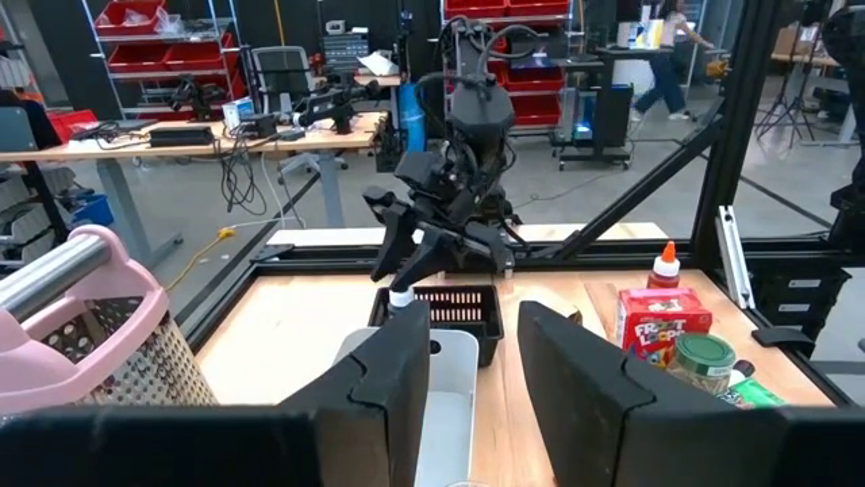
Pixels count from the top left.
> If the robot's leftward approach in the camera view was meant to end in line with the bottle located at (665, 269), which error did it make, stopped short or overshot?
overshot
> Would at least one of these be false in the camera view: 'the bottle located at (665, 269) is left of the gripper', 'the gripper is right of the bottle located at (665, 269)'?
yes
